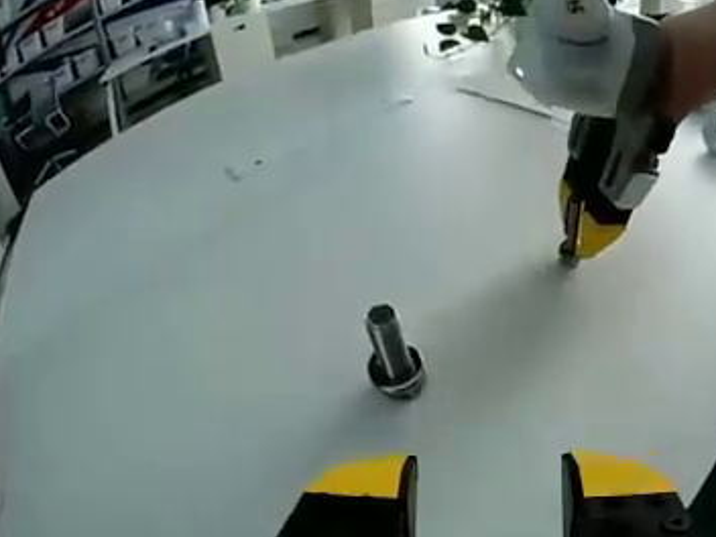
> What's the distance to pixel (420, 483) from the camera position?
Pixel (420, 483) lies at roughly 9.0 inches from the camera.
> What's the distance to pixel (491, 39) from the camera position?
Pixel (491, 39) lies at roughly 34.3 inches from the camera.
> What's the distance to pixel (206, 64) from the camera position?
Pixel (206, 64) lies at roughly 145.4 inches from the camera.
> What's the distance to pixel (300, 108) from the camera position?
Pixel (300, 108) lies at roughly 28.1 inches from the camera.
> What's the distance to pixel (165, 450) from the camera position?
Pixel (165, 450) lies at roughly 11.2 inches from the camera.
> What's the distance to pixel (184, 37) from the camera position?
Pixel (184, 37) lies at roughly 101.9 inches from the camera.
